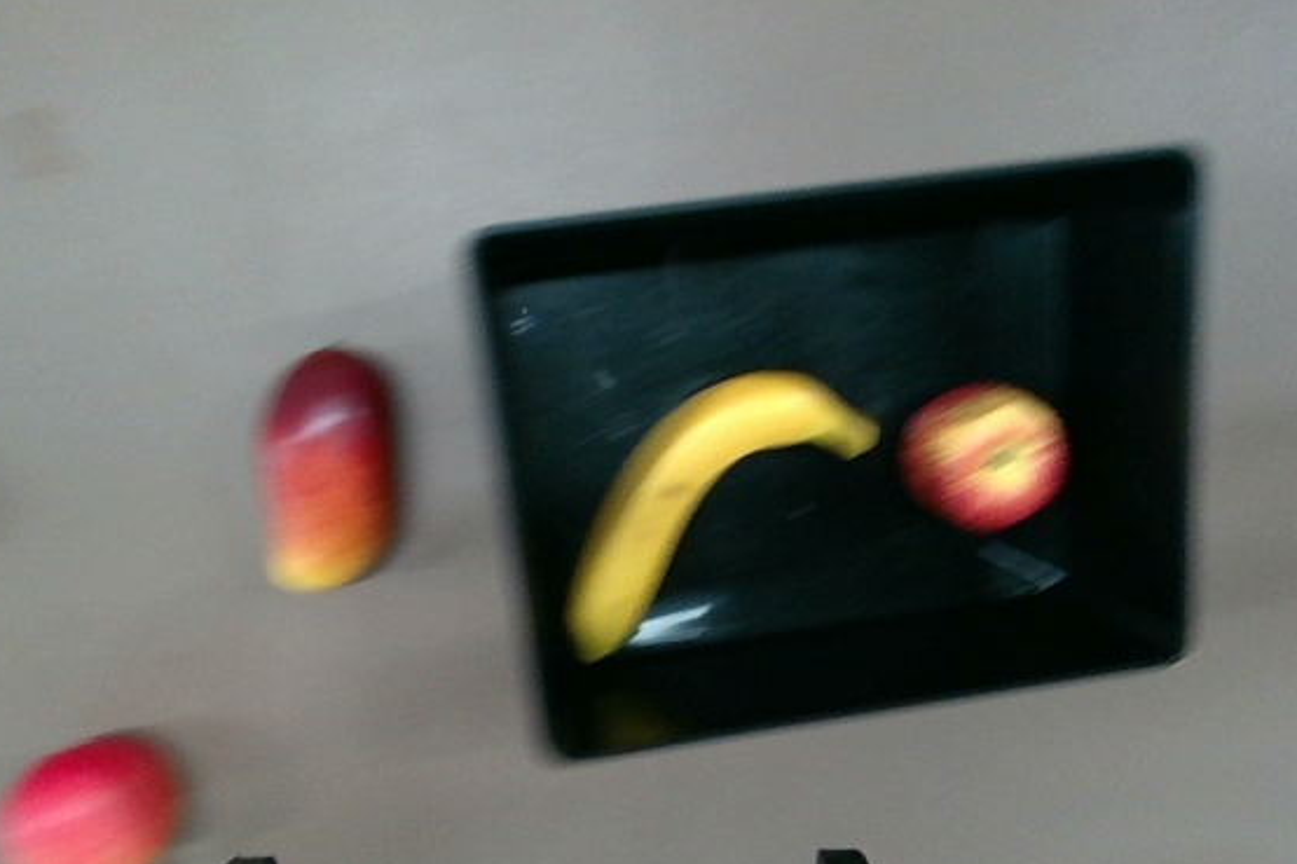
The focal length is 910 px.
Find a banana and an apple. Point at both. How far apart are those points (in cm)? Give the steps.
Banana: pixel (752, 413), depth ≈ 45.5 cm
Apple: pixel (982, 460), depth ≈ 44.0 cm
Difference in the image plane ≈ 11.2 cm
Depth difference = 45.5 − 44.0 = 1.5 cm
Straight-line distance = √(difference in the image plane² + depth difference²) = √(11.2² + 1.5²) = 11.3 cm
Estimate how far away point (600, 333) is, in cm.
47.4
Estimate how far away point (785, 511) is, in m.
0.506
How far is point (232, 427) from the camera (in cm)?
46.7
